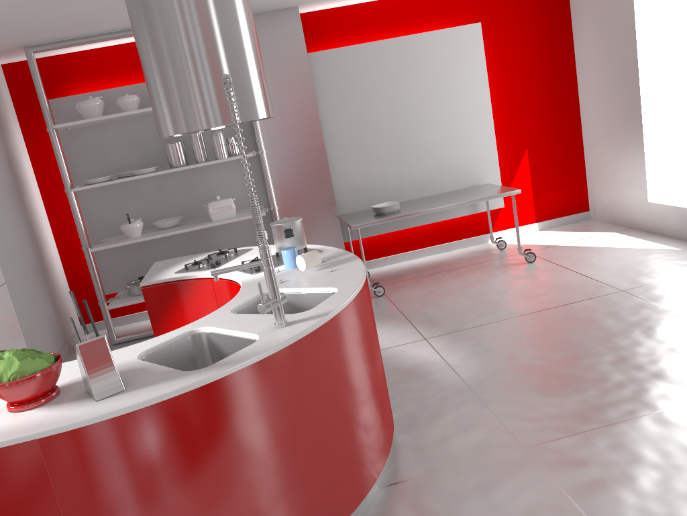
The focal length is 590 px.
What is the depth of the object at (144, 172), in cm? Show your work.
Edges: (128, 173), (158, 168)
True span ≈ 25.6 cm
Span in the image = √((158 - 128)² + (173 - 168)²) = 30 px
Depth = focal length · true span / span in the image = 590 · 25.6 / 30 = 503.5 cm
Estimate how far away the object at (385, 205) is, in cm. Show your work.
Edges: (371, 207), (399, 204)
True span ≈ 25.6 cm
Span in the image = √((399 - 371)² + (207 - 204)²) = 28 px
Depth = focal length · true span / span in the image = 590 · 25.6 / 28 = 539.4 cm
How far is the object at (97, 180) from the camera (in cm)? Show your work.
Edges: (83, 183), (114, 177)
True span ≈ 26.7 cm
Span in the image = √((114 - 83)² + (183 - 177)²) = 32 px
Depth = focal length · true span / span in the image = 590 · 26.7 / 32 = 492.3 cm
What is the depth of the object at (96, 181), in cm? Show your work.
Edges: (83, 183), (113, 177)
True span ≈ 25.9 cm
Span in the image = √((113 - 83)² + (183 - 177)²) = 31 px
Depth = focal length · true span / span in the image = 590 · 25.9 / 31 = 492.9 cm
